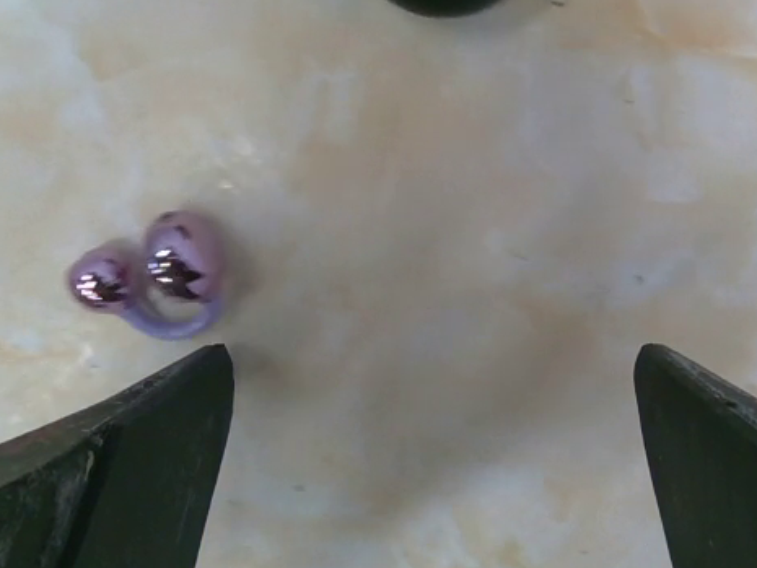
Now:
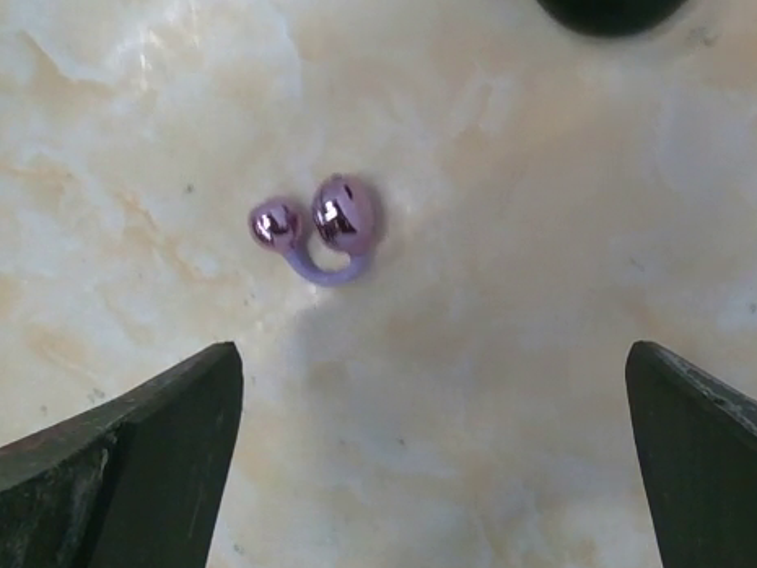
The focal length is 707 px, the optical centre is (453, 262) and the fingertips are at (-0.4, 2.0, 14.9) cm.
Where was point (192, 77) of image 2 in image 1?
out of view
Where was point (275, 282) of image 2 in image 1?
[117, 346]
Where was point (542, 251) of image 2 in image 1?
[418, 259]
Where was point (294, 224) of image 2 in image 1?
[126, 276]
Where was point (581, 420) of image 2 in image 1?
[490, 426]
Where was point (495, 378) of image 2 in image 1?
[391, 402]
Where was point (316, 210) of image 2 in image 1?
[149, 260]
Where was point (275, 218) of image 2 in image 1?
[100, 276]
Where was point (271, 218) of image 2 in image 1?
[94, 277]
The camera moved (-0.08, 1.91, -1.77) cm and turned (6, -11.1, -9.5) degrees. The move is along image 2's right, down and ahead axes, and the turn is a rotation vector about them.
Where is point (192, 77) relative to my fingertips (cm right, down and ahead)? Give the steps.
In image 1: out of view, so can't triangulate
Depth by eye ≈ 17.4 cm
Right of the camera = (x - centre x) · depth / focal length = (192 - 453) · 17.4 / 707 = -6.4 cm
Down from the camera = (y - centre y) · depth / focal length = (77 - 262) · 17.4 / 707 = -4.6 cm
Offset = (right, down, depth) - fingertips = (-6.4, -4.6, 17.4) - (-0.4, 2.0, 14.9) = (-6.0, -6.6, 2.5) cm
Between the fingers? no
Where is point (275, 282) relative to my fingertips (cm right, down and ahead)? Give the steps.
In image 1: (117, 346)
Lens distortion: small
Without the rotation = (117, 346) rotated by (-6, 11.1, 9.5) degrees = (254, 371)
Disparity in y = 371 - 282 = 89 px
Pixels from centre = 371 - 262 = 109 px
Depth = (focal length · move down - pixels from centre · move ahead) / disparity = (707 · 1.91 - 109 · (-1.77)) / 89 = (1350.37 - (-192.93)) / 89 = 1543.3 / 89 = 17.3 cm
Right of the camera = (x - centre x) · depth / focal length = (275 - 453) · 17.3 / 707 = -4.4 cm
Down from the camera = (y - centre y) · depth / focal length = (282 - 262) · 17.3 / 707 = 0.5 cm
Offset = (right, down, depth) - fingertips = (-4.4, 0.5, 17.3) - (-0.4, 2.0, 14.9) = (-4.0, -1.5, 2.4) cm
Between the fingers? no
